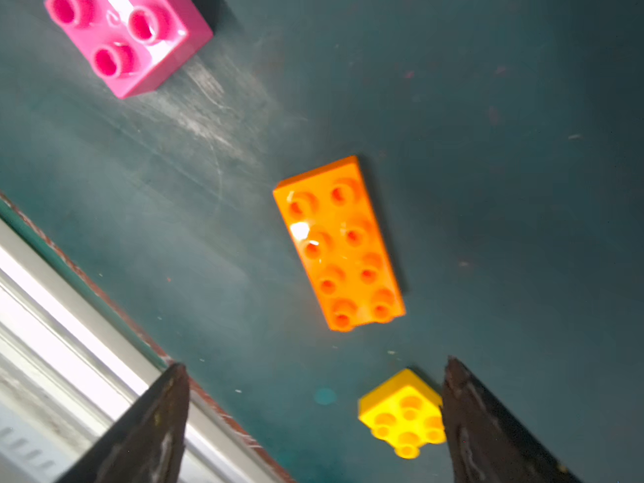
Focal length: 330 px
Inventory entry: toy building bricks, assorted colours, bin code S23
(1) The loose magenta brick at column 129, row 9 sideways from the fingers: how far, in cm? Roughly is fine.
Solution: 5 to the left
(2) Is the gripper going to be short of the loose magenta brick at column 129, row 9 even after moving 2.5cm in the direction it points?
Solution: yes
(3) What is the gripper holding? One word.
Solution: Nothing
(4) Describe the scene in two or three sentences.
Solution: Three toy bricks lie spread out on a dark, scuffed surface: a pink one at the top left, an orange one near the middle and a yellow one at the bottom. Two dark gripper fingers reach in from the bottom edge, and a pale ridged edge runs along the lower left.
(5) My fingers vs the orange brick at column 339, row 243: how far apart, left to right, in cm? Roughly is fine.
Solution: 1 to the right
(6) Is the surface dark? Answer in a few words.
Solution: Yes, it's dark.
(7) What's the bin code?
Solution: The bin code is S23.
